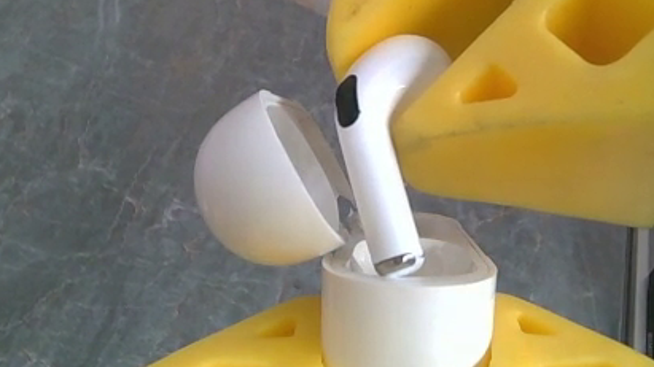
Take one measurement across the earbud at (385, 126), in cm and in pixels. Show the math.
Actual size ≈ 2.8 cm
Endpoints: (369, 251), (397, 37)
Size in pixels = √((397 − 369)² + (251 − 37)²) = 216 px
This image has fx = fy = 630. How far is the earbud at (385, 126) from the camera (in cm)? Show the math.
Depth = focal length × actual size / size in pixels = 630 × 2.8 / 216 = 8.2 cm
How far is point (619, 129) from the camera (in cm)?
6.7
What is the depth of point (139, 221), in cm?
42.2
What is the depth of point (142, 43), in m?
0.582
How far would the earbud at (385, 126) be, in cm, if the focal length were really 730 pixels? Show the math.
Depth = focal length × actual size / size in pixels = 730 × 2.8 / 216 = 9.5 cm
